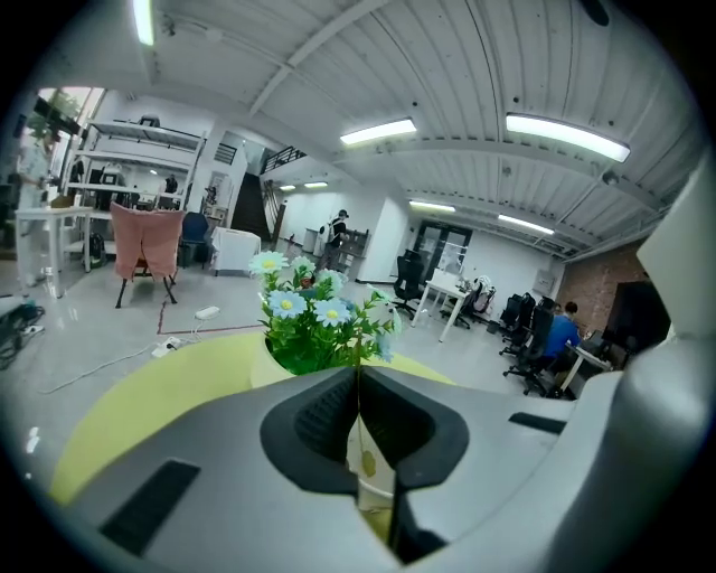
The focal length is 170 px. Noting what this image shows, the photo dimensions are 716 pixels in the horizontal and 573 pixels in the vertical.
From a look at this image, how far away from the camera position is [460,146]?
6.156 feet

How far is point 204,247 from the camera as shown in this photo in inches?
93.78

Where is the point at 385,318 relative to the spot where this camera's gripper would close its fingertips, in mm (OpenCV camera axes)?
(477, 522, 2708)

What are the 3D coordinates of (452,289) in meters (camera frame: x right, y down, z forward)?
(1.479, 0.075, 2.419)

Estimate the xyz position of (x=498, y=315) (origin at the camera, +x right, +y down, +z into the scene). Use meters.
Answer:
(4.375, 0.947, 4.318)

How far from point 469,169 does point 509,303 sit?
3910 mm

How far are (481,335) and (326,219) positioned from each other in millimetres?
5392

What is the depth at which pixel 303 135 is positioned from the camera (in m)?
2.934

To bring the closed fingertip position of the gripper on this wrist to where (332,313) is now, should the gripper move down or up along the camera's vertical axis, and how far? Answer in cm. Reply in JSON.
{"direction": "up", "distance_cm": 2.6}

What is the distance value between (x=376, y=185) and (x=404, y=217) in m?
1.363

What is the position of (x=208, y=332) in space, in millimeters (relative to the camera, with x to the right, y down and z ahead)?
(-1243, 408, 1131)

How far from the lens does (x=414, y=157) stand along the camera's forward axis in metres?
2.855

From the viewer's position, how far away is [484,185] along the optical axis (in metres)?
2.757

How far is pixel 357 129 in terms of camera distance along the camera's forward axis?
2.445 metres

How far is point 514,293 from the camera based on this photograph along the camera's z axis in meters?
4.082

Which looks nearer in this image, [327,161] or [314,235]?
[327,161]

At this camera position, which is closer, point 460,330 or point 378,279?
point 460,330

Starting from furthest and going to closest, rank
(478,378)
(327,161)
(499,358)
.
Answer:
(327,161), (499,358), (478,378)

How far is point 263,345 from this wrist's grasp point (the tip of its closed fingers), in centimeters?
12.8

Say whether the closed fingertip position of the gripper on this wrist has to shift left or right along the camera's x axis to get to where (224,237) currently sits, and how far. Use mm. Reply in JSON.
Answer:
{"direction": "left", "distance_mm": 1925}

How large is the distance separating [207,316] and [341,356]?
1794 mm

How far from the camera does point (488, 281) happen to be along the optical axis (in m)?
3.239

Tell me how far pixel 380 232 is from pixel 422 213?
1.853 m

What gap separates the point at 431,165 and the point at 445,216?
7.616 feet

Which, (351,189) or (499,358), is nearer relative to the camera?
(499,358)

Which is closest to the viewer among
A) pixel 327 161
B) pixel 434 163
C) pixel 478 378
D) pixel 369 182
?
pixel 478 378

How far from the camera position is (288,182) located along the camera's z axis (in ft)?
16.603
